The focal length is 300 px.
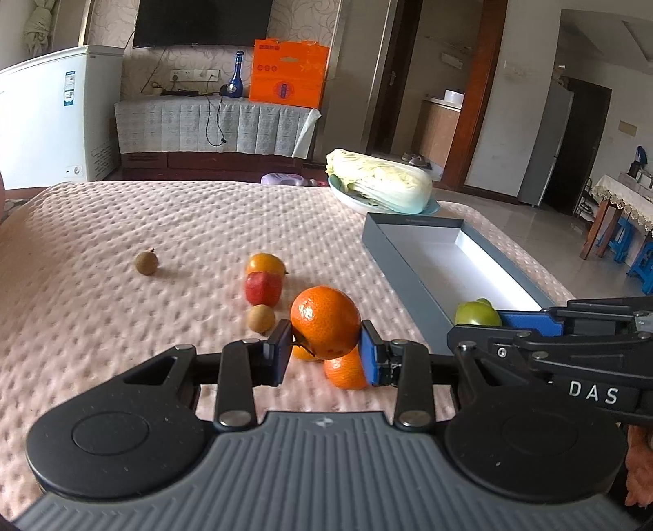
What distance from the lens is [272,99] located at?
1.543 m

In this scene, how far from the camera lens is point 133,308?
235 mm

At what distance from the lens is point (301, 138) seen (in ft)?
5.456

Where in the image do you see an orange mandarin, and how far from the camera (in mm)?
(325, 322), 136 mm

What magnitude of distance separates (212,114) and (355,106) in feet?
3.357

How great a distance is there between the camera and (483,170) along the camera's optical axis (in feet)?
8.297

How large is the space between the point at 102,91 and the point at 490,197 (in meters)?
3.355

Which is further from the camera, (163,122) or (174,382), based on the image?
(163,122)

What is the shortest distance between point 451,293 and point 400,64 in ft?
11.416

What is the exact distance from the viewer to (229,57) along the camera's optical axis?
1639 mm

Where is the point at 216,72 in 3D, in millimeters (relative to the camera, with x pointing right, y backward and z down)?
(-737, -1681, -1235)

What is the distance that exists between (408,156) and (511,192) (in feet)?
4.103

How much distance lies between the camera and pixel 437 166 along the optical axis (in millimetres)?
3053

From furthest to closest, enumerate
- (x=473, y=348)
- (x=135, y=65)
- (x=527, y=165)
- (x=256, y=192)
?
(x=527, y=165), (x=135, y=65), (x=256, y=192), (x=473, y=348)

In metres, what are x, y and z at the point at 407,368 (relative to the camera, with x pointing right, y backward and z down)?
(0.024, -0.084, 0.033)

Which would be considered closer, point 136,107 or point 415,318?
point 415,318

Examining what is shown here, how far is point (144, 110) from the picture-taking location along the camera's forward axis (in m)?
1.364

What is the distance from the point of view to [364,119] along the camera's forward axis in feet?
6.739
